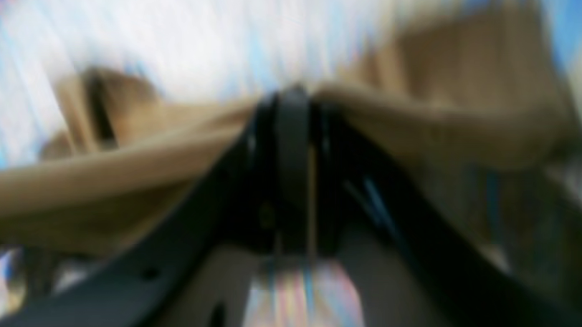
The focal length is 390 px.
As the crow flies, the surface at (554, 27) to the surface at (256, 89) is 245 mm.
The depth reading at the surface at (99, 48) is 540 mm.
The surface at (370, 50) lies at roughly 319 mm from the camera.
